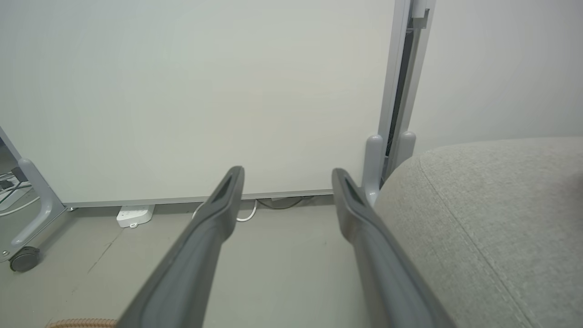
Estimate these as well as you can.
Depth-wise, of the power strip at (135, 215) and the white panel at (182, 91), the nearer is the white panel.
Measured in 3D, the distance from the power strip at (135, 215) to the seat at (501, 218) is 82 centimeters.
Of the seat at (501, 218) and the point at (515, 126), the lower depth value goes to the seat at (501, 218).
The camera is separated from the point at (51, 143) by 55 centimeters.
Comparing how far the point at (521, 288) and the point at (115, 174) are from the camera, the farther is the point at (115, 174).
The z-distance from the camera to the point at (358, 156) is 58 centimeters.
The point at (269, 248) sits 58 centimeters from the camera.
Along the camera's viewing axis, the point at (419, 105) is 52 centimeters out.
